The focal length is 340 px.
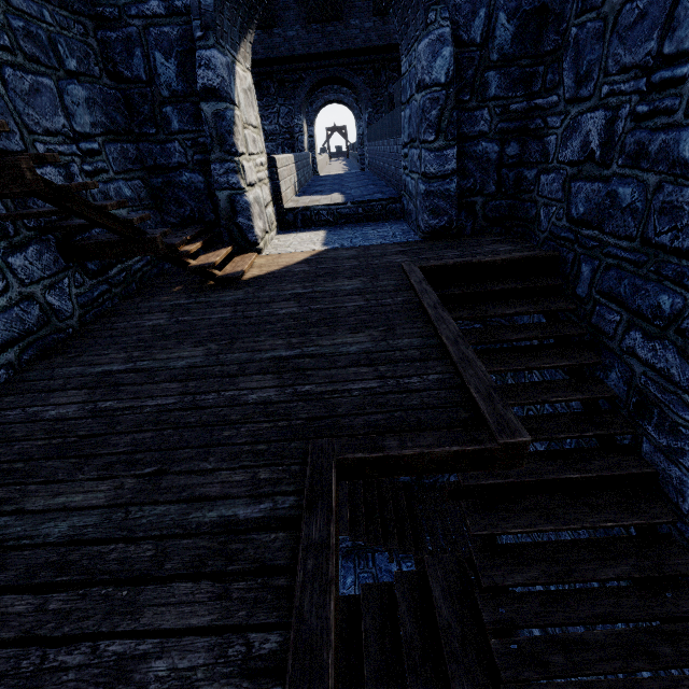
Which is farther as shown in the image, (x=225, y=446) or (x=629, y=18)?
(x=629, y=18)

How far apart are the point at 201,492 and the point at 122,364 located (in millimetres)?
1878

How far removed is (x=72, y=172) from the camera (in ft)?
13.1

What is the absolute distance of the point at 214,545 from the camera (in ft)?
5.11

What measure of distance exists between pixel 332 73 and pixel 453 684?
1808 cm

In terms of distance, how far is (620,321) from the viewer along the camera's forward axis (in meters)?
3.76

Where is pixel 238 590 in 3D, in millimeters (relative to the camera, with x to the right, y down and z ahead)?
(-427, 990, 1387)

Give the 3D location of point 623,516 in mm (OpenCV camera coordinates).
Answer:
(2509, 1542, 3094)

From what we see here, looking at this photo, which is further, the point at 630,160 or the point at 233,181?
the point at 233,181

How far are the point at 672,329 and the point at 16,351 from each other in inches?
237

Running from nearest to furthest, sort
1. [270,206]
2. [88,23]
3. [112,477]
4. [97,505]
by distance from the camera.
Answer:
[97,505]
[112,477]
[88,23]
[270,206]

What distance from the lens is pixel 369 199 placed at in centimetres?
756

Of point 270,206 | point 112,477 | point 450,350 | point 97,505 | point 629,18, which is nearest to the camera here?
point 97,505

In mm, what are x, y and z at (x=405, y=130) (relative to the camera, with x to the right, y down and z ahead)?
(1153, -4051, 6531)

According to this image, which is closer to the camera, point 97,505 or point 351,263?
point 97,505

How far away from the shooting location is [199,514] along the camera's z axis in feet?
5.59

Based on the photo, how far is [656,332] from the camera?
10.9 ft

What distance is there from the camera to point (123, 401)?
2.60 meters

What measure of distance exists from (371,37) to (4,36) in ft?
46.6

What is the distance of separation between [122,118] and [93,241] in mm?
2488

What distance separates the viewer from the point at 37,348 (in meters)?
3.37

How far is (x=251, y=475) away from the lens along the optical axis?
6.18ft

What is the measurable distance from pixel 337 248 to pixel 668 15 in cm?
440
